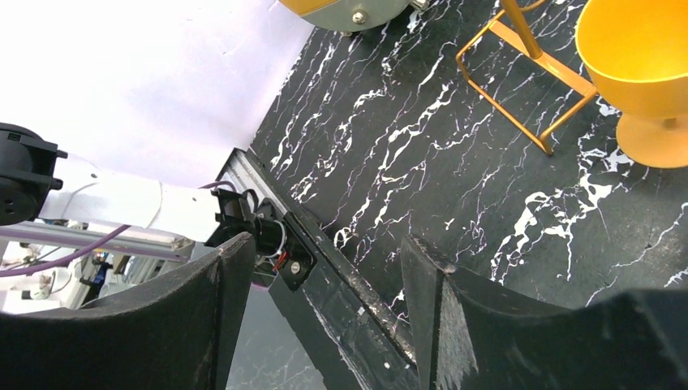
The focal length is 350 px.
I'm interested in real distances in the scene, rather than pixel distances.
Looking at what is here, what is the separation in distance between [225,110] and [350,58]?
11.93 inches

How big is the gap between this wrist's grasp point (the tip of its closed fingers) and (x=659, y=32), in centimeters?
27.6

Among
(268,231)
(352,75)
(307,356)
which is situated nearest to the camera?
(307,356)

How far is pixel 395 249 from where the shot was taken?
0.46 meters

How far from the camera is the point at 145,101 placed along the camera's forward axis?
0.67 metres

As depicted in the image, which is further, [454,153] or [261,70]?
[261,70]

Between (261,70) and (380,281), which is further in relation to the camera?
(261,70)

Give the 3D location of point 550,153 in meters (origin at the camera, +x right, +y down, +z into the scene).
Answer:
(0.213, -0.047, 0.361)

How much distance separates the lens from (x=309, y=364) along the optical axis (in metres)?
0.51

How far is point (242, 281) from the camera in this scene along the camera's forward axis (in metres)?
0.13

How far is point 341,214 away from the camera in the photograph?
0.55m

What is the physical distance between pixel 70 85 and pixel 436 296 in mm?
734

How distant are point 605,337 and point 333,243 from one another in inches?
19.93

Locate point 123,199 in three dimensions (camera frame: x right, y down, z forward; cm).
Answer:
(-26.7, 0.1, 42.2)

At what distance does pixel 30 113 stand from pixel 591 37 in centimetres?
77.5

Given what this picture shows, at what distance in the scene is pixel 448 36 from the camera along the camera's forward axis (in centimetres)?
49.4

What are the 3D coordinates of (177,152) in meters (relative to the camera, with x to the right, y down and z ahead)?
(-0.357, -0.099, 0.747)

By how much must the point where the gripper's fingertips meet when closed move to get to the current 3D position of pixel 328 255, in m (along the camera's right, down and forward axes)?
(-0.016, 0.070, 0.392)

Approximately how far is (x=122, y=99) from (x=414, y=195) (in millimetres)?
562

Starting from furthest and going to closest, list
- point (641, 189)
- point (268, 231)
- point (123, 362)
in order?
point (268, 231), point (641, 189), point (123, 362)

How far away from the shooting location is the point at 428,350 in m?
0.10

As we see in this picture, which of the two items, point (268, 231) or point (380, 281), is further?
point (268, 231)

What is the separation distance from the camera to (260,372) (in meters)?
0.58

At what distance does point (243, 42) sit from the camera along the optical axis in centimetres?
70.1

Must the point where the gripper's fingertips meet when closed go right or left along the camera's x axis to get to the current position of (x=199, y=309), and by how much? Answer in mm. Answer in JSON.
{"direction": "left", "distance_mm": 29}

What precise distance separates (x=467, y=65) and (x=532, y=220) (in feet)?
0.73

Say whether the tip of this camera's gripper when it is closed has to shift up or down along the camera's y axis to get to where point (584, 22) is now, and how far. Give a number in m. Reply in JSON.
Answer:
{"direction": "up", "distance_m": 0.128}
